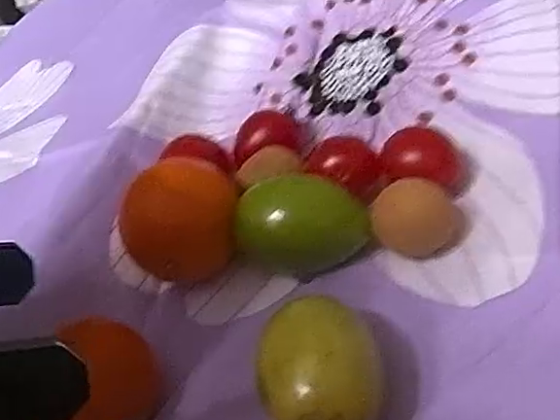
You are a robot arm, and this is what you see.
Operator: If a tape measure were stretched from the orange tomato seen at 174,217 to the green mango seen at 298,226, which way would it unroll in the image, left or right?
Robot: right
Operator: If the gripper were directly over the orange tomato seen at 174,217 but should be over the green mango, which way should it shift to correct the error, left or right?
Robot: right
